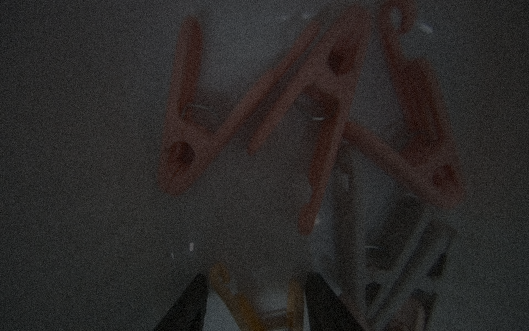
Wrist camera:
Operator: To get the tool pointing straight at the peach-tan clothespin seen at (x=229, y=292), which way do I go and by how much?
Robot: left by 1.4 cm, then down by 0.0 cm
